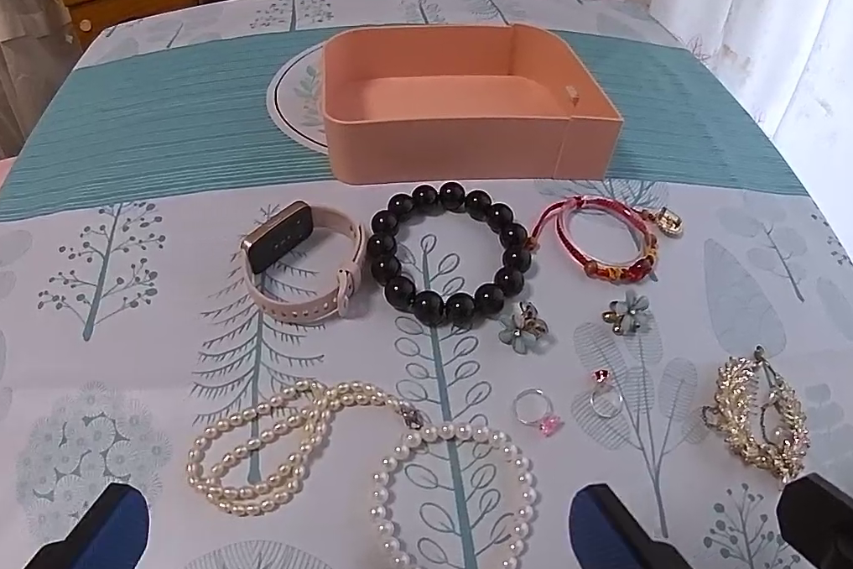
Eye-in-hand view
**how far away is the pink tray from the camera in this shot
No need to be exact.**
350 millimeters

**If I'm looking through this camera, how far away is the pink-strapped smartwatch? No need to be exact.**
266 millimeters

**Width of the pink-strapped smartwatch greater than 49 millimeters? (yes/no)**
yes

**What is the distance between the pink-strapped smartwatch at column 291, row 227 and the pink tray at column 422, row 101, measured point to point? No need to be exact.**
163 millimeters

